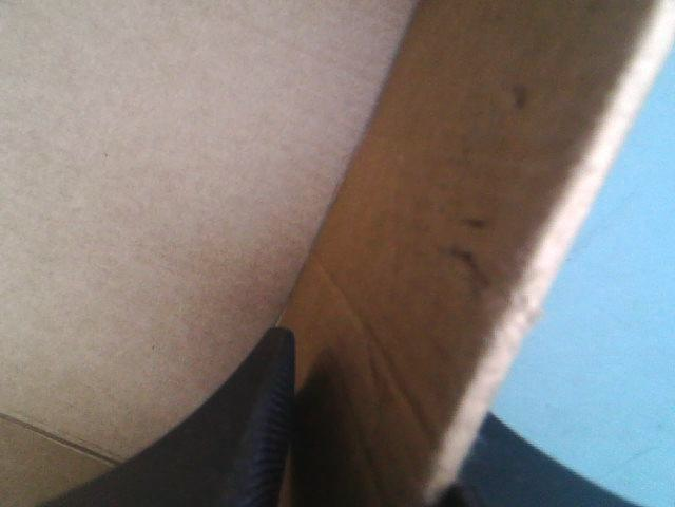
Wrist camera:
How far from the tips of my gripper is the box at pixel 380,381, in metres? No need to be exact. about 0.04 meters
